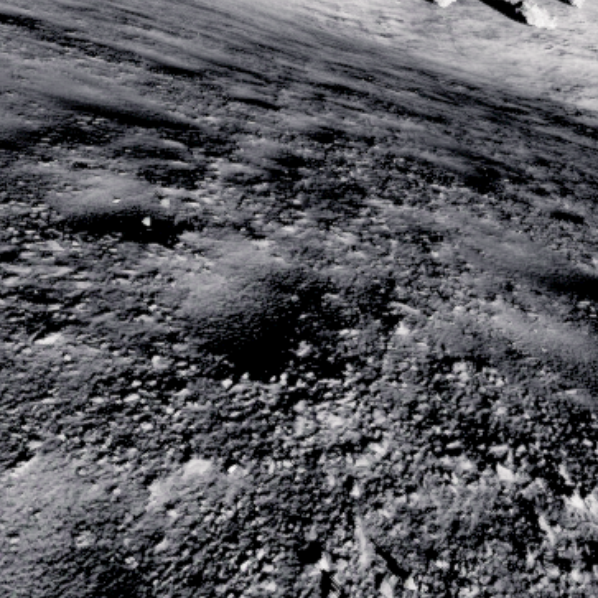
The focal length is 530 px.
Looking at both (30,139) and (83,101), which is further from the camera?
(83,101)

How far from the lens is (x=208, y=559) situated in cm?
155

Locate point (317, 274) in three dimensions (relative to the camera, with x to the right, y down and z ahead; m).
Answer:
(0.10, -0.16, 3.12)

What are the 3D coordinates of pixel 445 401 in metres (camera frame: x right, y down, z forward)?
(0.66, 0.44, 2.55)

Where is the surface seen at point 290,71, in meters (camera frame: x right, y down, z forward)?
(-0.16, -4.31, 9.44)

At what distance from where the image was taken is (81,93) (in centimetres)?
433

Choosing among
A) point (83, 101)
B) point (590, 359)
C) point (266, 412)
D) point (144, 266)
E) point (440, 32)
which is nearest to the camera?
point (266, 412)

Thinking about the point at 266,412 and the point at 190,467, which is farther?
the point at 266,412

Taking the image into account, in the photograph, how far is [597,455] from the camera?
8.69 feet

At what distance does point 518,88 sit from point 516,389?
28.1 meters

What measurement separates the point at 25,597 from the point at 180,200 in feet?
7.86

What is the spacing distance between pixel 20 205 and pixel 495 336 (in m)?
2.76

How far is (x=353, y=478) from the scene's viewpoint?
1.97 metres

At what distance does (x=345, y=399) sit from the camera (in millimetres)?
2296

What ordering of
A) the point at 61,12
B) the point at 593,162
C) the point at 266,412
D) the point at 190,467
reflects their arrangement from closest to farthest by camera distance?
the point at 190,467
the point at 266,412
the point at 61,12
the point at 593,162

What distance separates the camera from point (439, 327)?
3.12 m

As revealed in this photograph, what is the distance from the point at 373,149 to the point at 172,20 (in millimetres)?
6406

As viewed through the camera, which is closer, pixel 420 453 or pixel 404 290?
pixel 420 453

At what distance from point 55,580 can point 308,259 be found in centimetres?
220

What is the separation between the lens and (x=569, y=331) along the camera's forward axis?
3731 mm

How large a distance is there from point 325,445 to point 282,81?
24.5ft

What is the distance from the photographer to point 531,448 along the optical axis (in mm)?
2502

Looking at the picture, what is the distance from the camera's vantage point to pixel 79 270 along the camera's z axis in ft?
7.67
